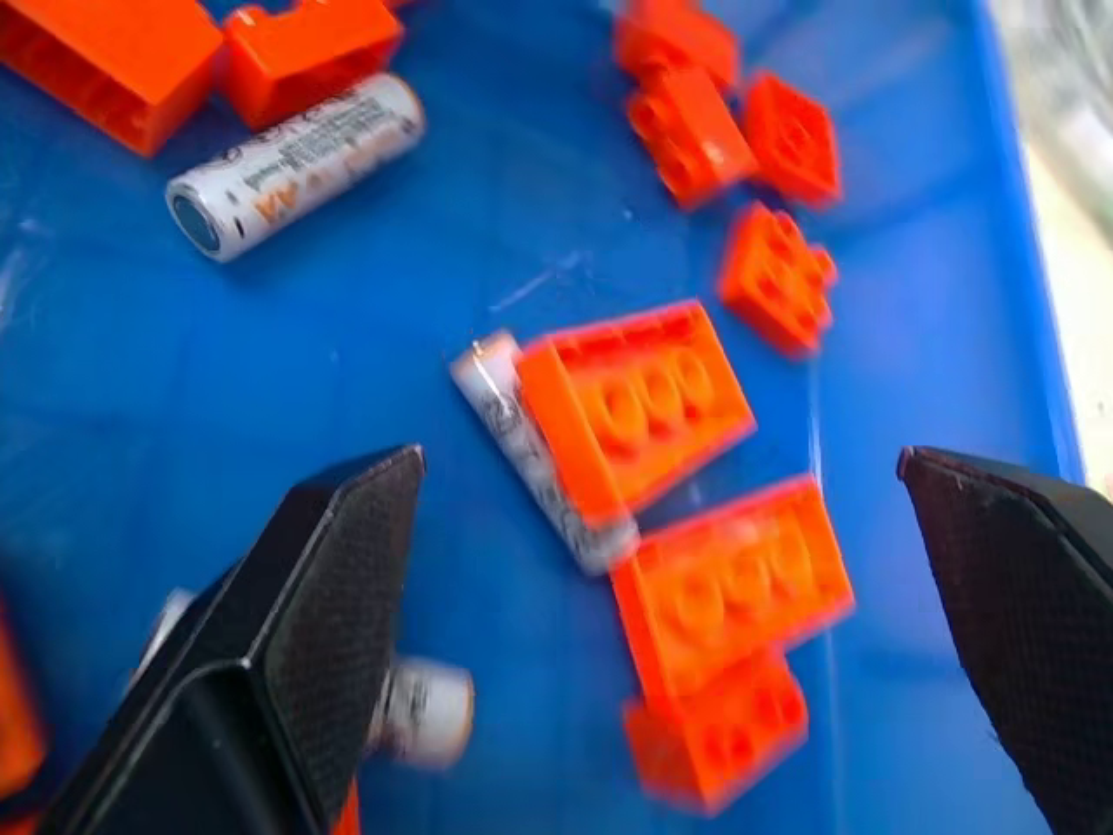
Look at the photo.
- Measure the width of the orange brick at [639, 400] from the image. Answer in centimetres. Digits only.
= 3.4
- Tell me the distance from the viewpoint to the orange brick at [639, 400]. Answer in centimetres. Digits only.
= 13.1
